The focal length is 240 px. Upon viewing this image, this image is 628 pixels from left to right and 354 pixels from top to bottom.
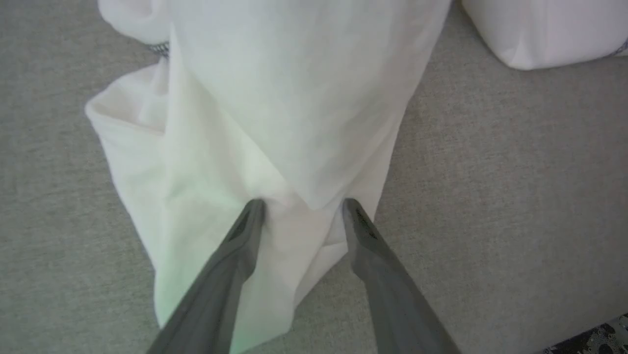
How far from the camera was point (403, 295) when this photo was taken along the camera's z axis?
63 mm

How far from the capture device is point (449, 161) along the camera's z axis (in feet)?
0.377

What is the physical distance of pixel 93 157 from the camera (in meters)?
0.101

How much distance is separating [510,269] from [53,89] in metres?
0.230

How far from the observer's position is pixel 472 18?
128 mm

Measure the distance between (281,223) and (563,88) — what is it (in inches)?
6.79

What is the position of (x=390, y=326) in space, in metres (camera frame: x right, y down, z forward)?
(0.020, 0.039, 0.060)

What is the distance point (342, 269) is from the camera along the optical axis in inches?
4.18

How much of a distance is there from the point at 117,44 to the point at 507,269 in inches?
8.44

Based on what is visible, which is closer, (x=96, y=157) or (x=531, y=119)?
(x=96, y=157)

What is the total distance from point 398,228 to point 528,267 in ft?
0.230

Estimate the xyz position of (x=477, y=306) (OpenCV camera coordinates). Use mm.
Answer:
(77, 63, 109)

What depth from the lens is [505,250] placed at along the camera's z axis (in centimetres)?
11.1

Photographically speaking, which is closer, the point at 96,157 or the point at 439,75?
the point at 96,157

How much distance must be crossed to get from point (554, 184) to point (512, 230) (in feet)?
0.116

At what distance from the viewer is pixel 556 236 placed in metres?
0.115

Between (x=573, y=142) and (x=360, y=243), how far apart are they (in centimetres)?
13.7

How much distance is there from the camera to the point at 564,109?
0.126 m

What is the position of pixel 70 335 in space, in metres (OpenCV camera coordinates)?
(-0.101, 0.069, 0.093)

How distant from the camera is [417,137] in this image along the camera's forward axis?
11.6cm
